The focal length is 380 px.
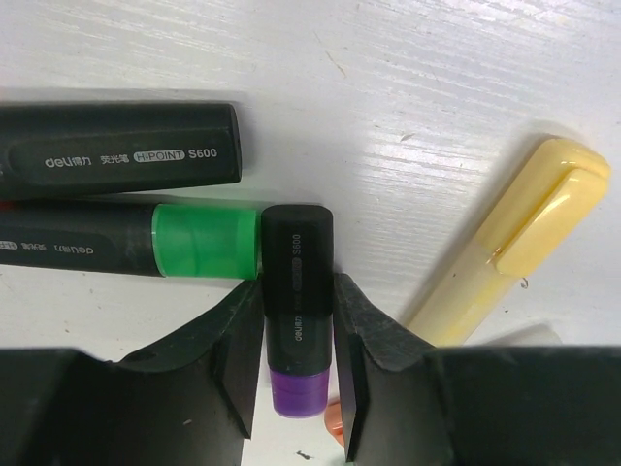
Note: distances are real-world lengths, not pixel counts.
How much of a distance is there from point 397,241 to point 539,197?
48mm

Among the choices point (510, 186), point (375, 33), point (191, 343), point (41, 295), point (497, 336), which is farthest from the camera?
point (497, 336)

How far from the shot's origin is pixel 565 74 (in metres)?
0.11

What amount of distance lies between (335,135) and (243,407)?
0.08m

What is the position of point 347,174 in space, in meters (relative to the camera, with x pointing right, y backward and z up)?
(0.011, -0.124, 0.021)

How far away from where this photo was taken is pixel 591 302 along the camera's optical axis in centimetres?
16.1

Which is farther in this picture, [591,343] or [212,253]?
[591,343]

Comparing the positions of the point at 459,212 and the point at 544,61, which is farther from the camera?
the point at 459,212

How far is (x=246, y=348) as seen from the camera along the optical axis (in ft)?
0.35

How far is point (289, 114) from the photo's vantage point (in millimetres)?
112

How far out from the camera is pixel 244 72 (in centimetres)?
10.5

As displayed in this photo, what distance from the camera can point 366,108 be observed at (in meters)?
0.11

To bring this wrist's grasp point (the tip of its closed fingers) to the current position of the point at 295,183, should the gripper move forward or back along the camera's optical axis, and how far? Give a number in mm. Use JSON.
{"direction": "back", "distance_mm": 24}

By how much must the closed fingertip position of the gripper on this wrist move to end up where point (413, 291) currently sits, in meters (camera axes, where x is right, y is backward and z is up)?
(0.047, -0.004, -0.005)

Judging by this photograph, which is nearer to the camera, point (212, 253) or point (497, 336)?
point (212, 253)

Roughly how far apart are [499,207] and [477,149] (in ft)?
0.07

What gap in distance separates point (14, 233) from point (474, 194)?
0.493ft

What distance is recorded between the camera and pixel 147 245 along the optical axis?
0.12 metres

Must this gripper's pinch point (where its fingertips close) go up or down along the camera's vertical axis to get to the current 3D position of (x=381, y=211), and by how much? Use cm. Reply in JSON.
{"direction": "up", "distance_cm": 2.6}

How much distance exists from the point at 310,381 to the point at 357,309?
5.9cm

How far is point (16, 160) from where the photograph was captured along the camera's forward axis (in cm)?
10.2

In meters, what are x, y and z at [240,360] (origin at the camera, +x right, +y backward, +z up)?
(-0.019, -0.097, -0.031)

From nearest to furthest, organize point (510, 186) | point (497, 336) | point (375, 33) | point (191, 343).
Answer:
point (191, 343) → point (375, 33) → point (510, 186) → point (497, 336)

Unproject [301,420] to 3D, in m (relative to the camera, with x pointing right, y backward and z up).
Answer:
(-0.006, -0.206, -0.099)

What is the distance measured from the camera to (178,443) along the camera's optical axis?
62mm

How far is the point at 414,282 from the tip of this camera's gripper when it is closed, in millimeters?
46
